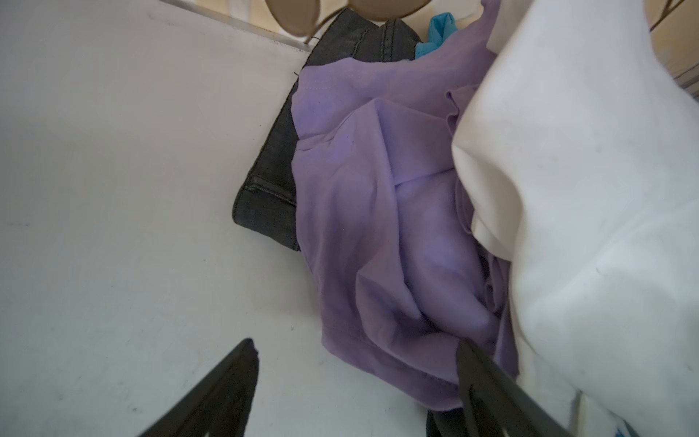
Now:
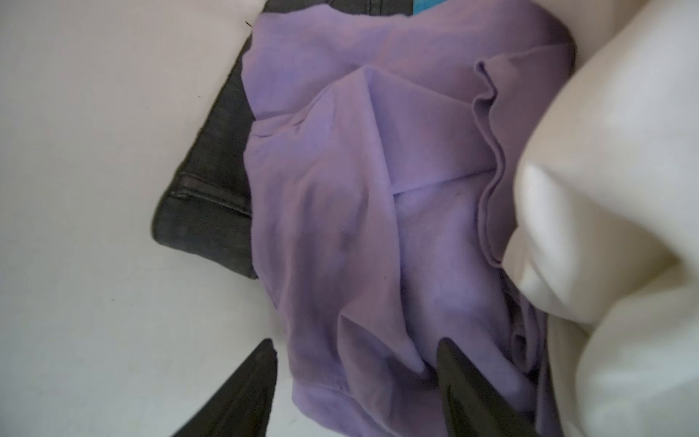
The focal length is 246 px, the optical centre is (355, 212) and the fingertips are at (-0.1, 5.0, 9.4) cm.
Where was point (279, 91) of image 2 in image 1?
[316, 119]
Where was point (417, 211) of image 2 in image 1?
[412, 196]
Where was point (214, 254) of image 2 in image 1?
[271, 230]
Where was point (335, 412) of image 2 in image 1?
[353, 351]
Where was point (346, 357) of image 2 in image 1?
[361, 305]
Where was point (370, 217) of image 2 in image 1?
[378, 202]
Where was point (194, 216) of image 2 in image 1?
[259, 203]
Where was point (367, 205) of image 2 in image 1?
[376, 193]
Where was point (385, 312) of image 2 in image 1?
[390, 270]
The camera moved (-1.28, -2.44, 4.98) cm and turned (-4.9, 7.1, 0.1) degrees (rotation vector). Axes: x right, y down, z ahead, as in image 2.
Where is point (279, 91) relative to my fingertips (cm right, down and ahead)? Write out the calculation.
Same point in image 1: (316, 119)
Lens distortion: small
Corrected for the turn = (316, 119) rotated by (4.9, -7.1, -0.1) degrees = (282, 91)
Parallax in x = 282 - 279 = 3 px, too small to triangulate
Estimated depth ≈ 14.9 cm
Right of the camera ≈ -4.6 cm
Down from the camera ≈ -6.9 cm
From the fingertips = (right, down, depth) - fingertips = (-4.6, -6.9, 14.9) - (-0.1, 5.0, 9.4) = (-4.5, -11.9, 5.5) cm
Between the fingers? no
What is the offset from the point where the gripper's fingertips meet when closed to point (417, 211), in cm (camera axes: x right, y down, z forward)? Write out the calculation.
Same point in image 1: (412, 196)
Lens distortion: small
Corrected for the turn = (412, 196) rotated by (4.9, -7.1, -0.1) degrees = (381, 175)
Parallax in x = 381 - 417 = -36 px
Pixels from centre = 381 - 355 = 26 px
Depth = (focal length * move right - pixels from centre * move ahead) / parallax = (246 * (-1.28) - 26 * 4.98) / (-36) = (-314.88 - 129.48) / (-36) = -444.36 / (-36) = 12.3 cm
Right of the camera = (x - centre x) * depth / focal length = (417 - 355) * 12.3 / 246 = 3.1 cm
Down from the camera = (y - centre y) * depth / focal length = (211 - 212) * 12.3 / 246 = -0.1 cm
From the fingertips = (right, down, depth) - fingertips = (3.1, -0.1, 12.3) - (-0.1, 5.0, 9.4) = (3.2, -5.1, 2.9) cm
Between the fingers? no
